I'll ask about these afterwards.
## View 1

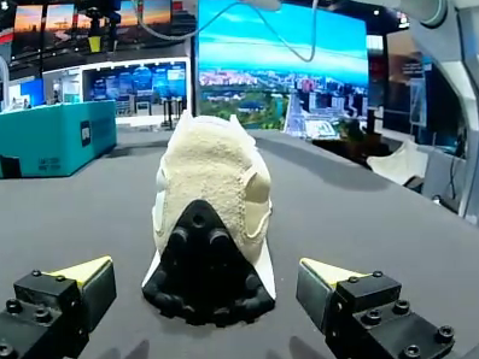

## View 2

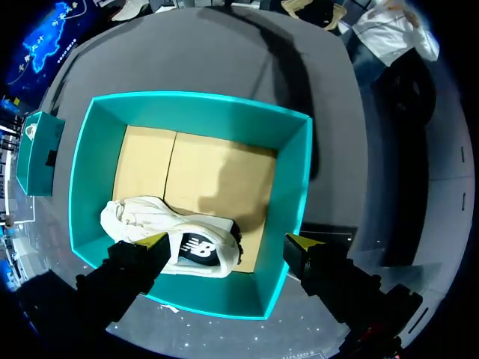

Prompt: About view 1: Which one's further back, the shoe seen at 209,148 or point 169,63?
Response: point 169,63

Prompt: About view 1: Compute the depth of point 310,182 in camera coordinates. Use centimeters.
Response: approximately 41 cm

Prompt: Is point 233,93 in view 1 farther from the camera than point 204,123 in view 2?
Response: yes

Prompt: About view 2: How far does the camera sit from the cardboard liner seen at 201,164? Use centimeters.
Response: approximately 31 cm

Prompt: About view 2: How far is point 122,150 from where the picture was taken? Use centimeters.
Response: approximately 31 cm

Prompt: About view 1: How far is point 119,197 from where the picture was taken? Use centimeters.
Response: approximately 34 cm

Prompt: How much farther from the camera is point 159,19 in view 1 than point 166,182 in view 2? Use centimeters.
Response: 406 cm

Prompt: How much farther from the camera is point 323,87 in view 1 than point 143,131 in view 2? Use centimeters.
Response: 212 cm

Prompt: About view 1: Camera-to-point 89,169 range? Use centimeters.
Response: approximately 46 cm

